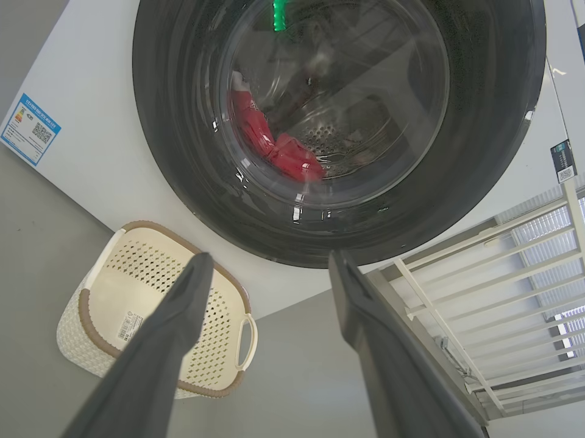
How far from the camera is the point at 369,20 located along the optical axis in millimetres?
407

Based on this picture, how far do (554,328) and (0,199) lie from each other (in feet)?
8.47

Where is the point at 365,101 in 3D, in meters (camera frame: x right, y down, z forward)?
(0.116, -0.186, 0.488)

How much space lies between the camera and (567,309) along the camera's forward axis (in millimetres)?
1744

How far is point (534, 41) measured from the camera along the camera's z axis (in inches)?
12.79

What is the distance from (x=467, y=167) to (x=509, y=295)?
5.780ft

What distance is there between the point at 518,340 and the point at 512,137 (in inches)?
84.26

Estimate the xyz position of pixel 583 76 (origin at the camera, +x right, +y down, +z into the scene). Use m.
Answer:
(0.354, -0.174, 0.372)

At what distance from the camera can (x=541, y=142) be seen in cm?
41.5

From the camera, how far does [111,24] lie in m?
0.37

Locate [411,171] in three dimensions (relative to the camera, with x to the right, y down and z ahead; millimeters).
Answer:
(178, -71, 465)

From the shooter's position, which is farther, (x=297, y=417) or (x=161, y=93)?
(x=297, y=417)

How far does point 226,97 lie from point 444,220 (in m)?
0.36

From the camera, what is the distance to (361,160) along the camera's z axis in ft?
1.69

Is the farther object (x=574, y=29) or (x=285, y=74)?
(x=285, y=74)

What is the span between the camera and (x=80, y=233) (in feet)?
1.68

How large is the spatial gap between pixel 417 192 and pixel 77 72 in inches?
20.54

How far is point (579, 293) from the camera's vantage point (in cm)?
168.1

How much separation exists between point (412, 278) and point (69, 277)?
1.67 metres

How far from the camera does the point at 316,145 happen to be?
0.54 metres

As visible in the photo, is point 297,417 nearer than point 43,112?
No

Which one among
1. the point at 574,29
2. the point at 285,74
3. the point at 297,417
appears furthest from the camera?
the point at 297,417

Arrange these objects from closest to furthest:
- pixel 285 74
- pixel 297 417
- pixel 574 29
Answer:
1. pixel 574 29
2. pixel 285 74
3. pixel 297 417
